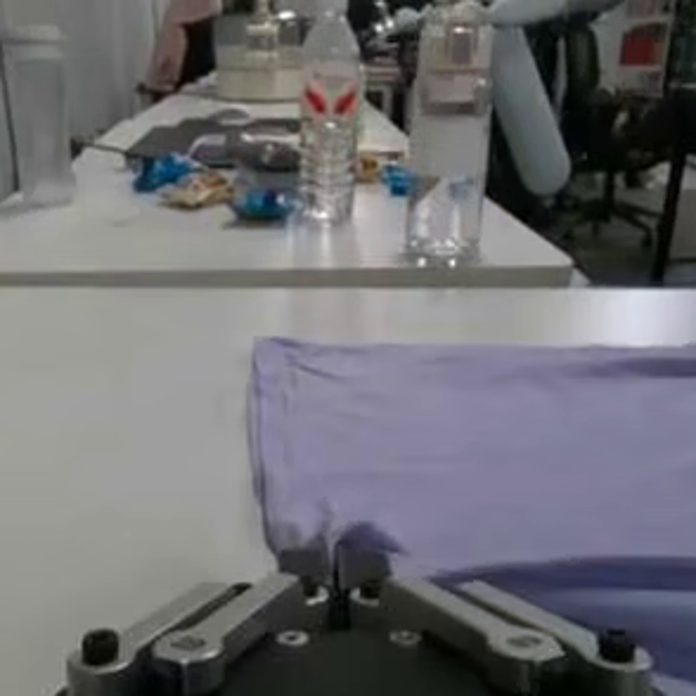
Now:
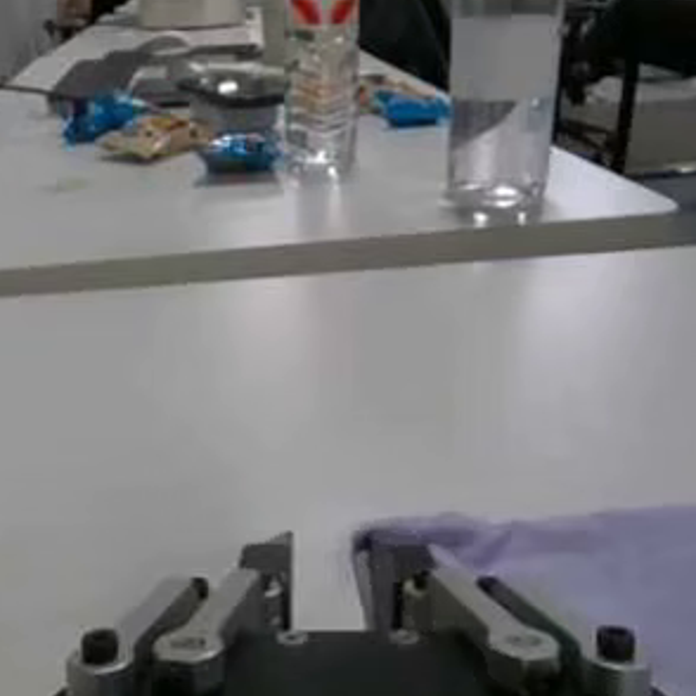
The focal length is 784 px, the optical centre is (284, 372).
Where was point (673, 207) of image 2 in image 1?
[568, 262]
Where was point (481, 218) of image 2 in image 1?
[422, 262]
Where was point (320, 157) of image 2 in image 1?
[324, 213]
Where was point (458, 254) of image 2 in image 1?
[392, 283]
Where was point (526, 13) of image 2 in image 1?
[464, 115]
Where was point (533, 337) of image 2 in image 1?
[416, 332]
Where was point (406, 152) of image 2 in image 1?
[392, 213]
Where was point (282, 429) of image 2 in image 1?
[233, 367]
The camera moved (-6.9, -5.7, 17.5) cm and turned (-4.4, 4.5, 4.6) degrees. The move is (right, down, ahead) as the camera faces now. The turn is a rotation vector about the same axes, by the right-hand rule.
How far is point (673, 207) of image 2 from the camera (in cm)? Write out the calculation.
Same point in image 1: (568, 262)
Lens distortion: small
Without the rotation = (568, 262) rotated by (4.4, -4.5, -4.6) degrees = (492, 183)
Disparity in x = 492 - 673 = -181 px
Pixels from centre = 492 - 284 = 208 px
Depth = (focal length · move right - pixels from centre · move ahead) / disparity = (784 · (-6.9) - 208 · 17.5) / (-181) = (-5409.6 - 3640) / (-181) = -9049.6 / (-181) = 50.0 cm
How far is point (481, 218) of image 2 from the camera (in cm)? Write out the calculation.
Same point in image 1: (422, 262)
Lens distortion: small
Without the rotation = (422, 262) rotated by (4.4, -4.5, -4.6) degrees = (349, 193)
Disparity in x = 349 - 481 = -132 px
Pixels from centre = 349 - 284 = 65 px
Depth = (focal length · move right - pixels from centre · move ahead) / disparity = (784 · (-6.9) - 65 · 17.5) / (-132) = (-5409.6 - 1137.5) / (-132) = -6547.1 / (-132) = 49.6 cm
